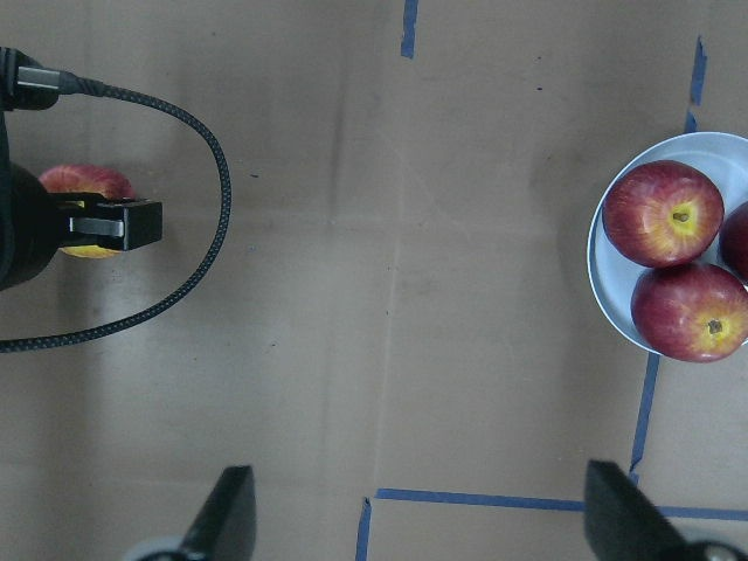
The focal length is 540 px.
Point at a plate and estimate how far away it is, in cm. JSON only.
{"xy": [718, 154], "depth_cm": 44.0}
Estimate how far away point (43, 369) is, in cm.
46.0
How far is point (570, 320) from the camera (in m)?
0.465
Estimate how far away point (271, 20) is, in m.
0.425
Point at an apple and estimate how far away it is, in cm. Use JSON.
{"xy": [663, 210], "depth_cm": 38.3}
